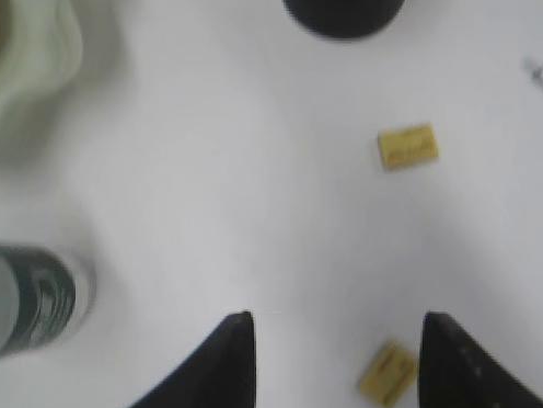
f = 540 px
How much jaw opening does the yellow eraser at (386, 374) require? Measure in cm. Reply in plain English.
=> The real-world width of the yellow eraser at (386, 374) is close to 2.3 centimeters.
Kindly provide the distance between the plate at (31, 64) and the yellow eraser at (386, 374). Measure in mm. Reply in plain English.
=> A straight line from the plate at (31, 64) to the yellow eraser at (386, 374) would be 262 millimeters long.
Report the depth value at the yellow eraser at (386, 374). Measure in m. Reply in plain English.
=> The yellow eraser at (386, 374) is at a depth of 0.291 meters.
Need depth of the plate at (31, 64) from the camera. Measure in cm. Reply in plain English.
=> Along the camera's viewing axis, the plate at (31, 64) is 30.6 centimeters out.
